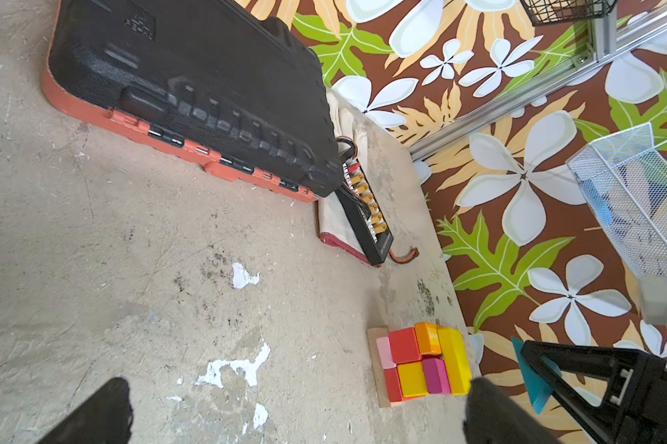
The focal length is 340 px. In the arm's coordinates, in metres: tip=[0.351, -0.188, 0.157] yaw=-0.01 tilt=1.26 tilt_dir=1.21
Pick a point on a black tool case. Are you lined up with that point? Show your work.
Black tool case: at (160, 51)
Spot straight below the gripper: (85, 440)
Offset right in the image ≈ -0.047 m, after correcting for the viewing angle (in raw pixels, the point is right of the landing spot)
Offset up in the image ≈ 0.202 m
Image right, in the arm's axes = (cos(yaw), sin(yaw)) = (cos(-0.01), sin(-0.01)) = (1.000, -0.010)
Image up, in the arm's axes = (-sin(yaw), cos(yaw)) = (0.010, 1.000)
Move = offset right · image right + offset up · image up = -0.047 · (1.000, -0.010) + 0.202 · (0.010, 1.000) = (-0.045, 0.202) m
Target = tip + move = (0.351, -0.188) + (-0.045, 0.202) = (0.306, 0.014) m
Distance to move = √((-0.045)² + 0.202²) = 0.207 m
Lined up (within 0.02 m)? 0.207 ≥ 0.02, so no
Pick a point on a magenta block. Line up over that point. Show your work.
Magenta block: at (437, 377)
Spot straight below the gripper: (85, 440)
Offset right in the image ≈ 0.275 m
Offset up in the image ≈ 0.057 m
Image right, in the arm's axes = (cos(yaw), sin(yaw)) = (cos(-0.01), sin(-0.01)) = (1.000, -0.010)
Image up, in the arm's axes = (-sin(yaw), cos(yaw)) = (0.010, 1.000)
Move = offset right · image right + offset up · image up = 0.275 · (1.000, -0.010) + 0.057 · (0.010, 1.000) = (0.276, 0.054) m
Target = tip + move = (0.351, -0.188) + (0.276, 0.054) = (0.627, -0.134) m
Distance to move = √(0.276² + 0.054²) = 0.281 m
Lined up already (within 0.02 m)? 0.281 ≥ 0.02, so no
